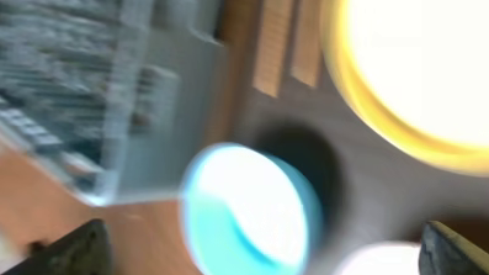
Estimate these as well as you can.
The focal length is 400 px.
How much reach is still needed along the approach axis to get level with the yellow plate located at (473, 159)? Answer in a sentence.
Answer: Looking down the gripper's axis, the fingertips are behind the yellow plate by 14.5cm.
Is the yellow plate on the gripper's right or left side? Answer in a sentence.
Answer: From the hand's current position, the yellow plate is to the right.
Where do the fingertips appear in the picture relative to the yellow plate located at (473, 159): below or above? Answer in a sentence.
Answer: The fingertips appear below the yellow plate located at (473, 159) in the picture.
